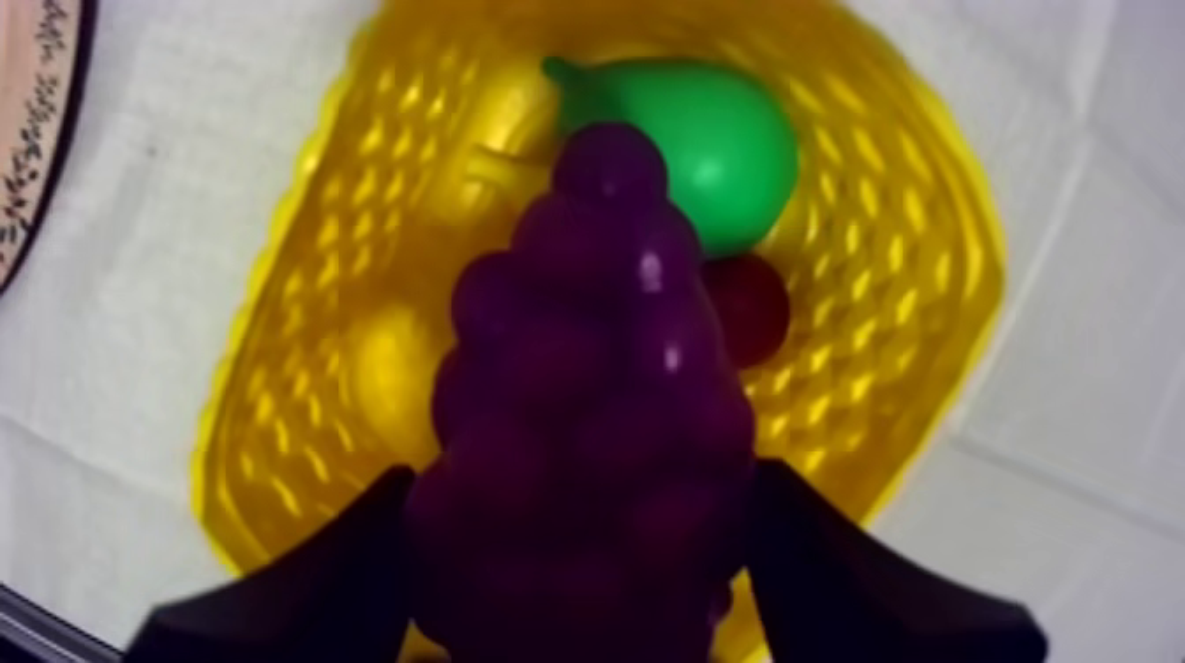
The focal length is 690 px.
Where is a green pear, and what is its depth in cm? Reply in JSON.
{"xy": [715, 131], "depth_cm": 18.1}
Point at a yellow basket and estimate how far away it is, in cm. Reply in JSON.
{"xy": [953, 230], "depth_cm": 17.7}
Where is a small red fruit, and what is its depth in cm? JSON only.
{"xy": [757, 304], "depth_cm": 21.7}
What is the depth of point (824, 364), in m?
0.225
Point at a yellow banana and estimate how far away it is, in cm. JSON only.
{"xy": [492, 148], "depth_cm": 22.2}
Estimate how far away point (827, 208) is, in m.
0.222
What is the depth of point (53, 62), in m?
0.188
